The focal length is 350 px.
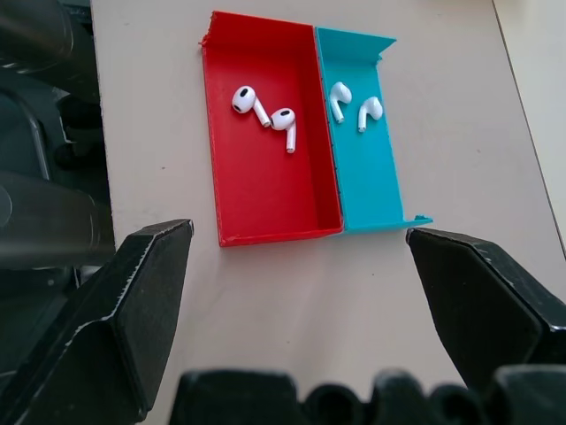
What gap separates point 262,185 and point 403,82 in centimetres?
17.2

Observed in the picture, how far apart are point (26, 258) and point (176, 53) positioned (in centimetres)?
24.7

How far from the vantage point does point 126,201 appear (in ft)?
0.71

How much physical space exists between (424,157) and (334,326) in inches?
6.53

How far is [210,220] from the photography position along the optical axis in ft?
0.75

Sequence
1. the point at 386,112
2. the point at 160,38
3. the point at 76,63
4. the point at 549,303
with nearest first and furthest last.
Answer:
the point at 549,303
the point at 160,38
the point at 386,112
the point at 76,63

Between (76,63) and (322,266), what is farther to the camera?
(76,63)

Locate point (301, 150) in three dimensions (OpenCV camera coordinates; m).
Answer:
(0.017, -0.045, 0.260)

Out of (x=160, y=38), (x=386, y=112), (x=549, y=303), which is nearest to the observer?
(x=549, y=303)

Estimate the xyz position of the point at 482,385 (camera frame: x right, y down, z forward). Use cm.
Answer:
(4.2, 3.6, 7.1)

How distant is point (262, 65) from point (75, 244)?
11.13 inches

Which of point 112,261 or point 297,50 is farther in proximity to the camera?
point 297,50

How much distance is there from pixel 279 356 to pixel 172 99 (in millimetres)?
186

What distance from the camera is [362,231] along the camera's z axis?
251 millimetres

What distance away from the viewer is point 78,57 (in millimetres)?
459

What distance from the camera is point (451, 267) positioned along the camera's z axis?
80 millimetres

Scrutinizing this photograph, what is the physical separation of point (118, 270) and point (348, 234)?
0.700ft

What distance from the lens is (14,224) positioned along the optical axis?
31.3 centimetres

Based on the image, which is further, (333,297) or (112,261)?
(333,297)

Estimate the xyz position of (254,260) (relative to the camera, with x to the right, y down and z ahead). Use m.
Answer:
(-0.016, 0.033, 0.234)

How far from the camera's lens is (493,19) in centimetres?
38.1

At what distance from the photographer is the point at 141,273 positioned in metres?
0.06

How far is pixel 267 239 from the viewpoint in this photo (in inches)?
8.34
